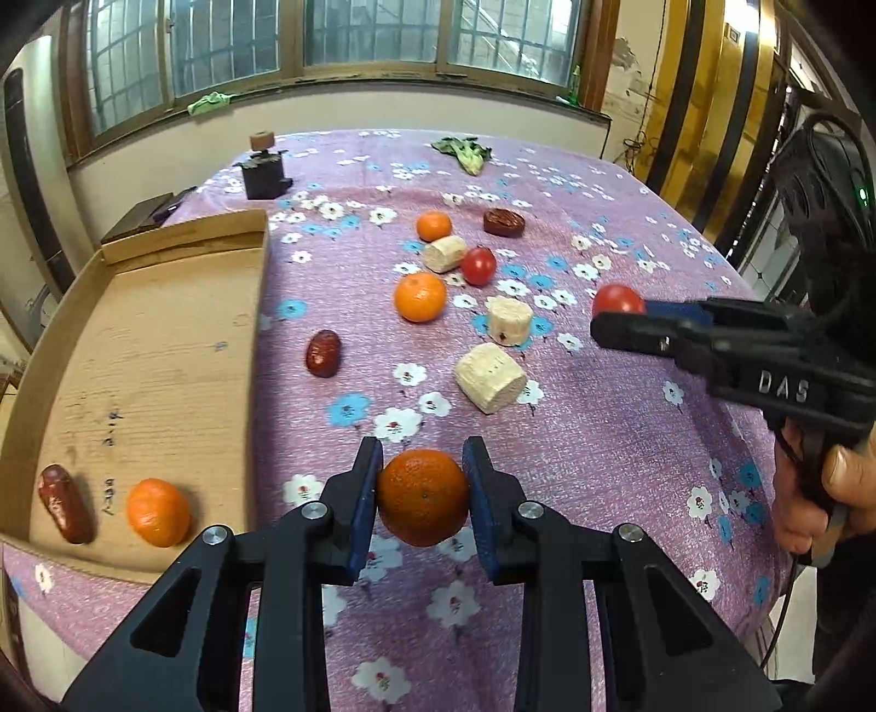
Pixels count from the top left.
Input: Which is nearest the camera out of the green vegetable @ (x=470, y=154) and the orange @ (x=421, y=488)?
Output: The orange
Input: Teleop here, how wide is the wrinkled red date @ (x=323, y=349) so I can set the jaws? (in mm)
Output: 21 mm
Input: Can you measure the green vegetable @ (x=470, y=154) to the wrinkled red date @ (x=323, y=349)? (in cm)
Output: 45.0 cm
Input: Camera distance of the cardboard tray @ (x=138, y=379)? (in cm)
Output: 17.2 cm
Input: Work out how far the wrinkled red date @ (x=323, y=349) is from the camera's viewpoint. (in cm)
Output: 19.3 cm
